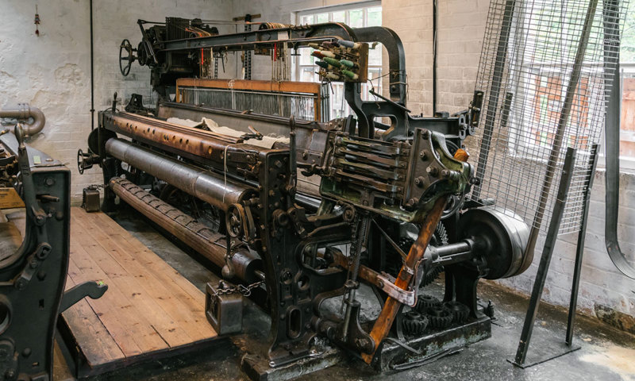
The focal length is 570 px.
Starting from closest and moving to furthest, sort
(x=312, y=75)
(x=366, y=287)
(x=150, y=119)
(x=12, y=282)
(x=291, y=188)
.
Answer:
(x=12, y=282) → (x=291, y=188) → (x=366, y=287) → (x=150, y=119) → (x=312, y=75)

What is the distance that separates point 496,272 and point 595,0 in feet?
5.04

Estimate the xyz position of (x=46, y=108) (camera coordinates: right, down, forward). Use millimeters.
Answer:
(-3245, -983, 6781)

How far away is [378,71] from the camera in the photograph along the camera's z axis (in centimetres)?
572

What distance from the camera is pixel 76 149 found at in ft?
23.1

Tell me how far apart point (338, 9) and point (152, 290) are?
12.8ft

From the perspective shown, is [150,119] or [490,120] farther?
[150,119]

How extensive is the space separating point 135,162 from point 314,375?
2.82 metres

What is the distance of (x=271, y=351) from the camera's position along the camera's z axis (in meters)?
2.85

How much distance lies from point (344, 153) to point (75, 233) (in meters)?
2.70

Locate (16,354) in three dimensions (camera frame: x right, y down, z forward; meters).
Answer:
(-1.19, 0.65, 2.23)

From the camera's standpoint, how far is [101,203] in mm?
6465

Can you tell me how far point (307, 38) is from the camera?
12.2 feet

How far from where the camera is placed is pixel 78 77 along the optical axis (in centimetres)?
695

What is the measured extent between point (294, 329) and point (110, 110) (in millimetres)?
3800

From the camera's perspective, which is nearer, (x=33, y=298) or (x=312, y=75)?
(x=33, y=298)

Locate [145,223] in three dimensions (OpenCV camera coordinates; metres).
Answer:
(-1.71, 0.33, 5.63)

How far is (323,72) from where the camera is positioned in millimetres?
3035

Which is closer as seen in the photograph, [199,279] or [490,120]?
[490,120]

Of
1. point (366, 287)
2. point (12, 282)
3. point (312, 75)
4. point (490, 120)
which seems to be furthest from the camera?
point (312, 75)

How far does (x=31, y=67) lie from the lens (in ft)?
21.7

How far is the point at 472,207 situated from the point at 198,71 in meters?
3.60

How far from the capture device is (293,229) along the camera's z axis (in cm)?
287
